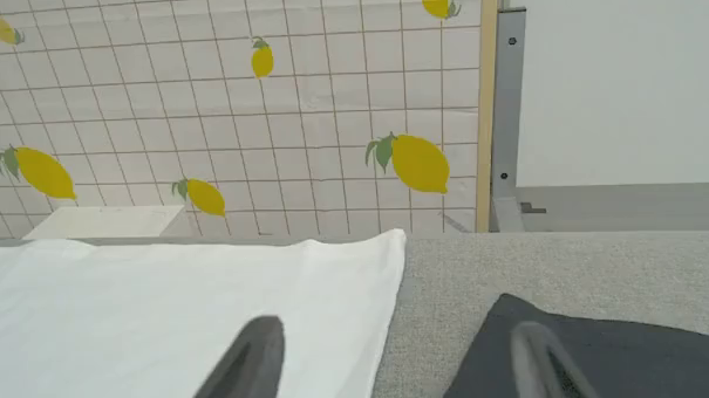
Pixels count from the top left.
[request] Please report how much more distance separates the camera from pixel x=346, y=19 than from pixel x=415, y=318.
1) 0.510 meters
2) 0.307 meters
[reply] 1
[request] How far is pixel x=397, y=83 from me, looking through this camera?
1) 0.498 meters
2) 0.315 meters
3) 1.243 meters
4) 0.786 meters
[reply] 4
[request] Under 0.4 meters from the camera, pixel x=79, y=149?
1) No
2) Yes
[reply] 1
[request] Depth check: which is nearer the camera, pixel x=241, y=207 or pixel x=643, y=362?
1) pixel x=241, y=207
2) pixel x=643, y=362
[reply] 2
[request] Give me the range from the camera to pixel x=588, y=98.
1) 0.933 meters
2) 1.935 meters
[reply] 1
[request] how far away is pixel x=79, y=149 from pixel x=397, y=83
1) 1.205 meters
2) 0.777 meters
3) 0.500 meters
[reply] 3
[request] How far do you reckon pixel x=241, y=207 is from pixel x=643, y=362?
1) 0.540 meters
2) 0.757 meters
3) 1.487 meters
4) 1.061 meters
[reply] 2
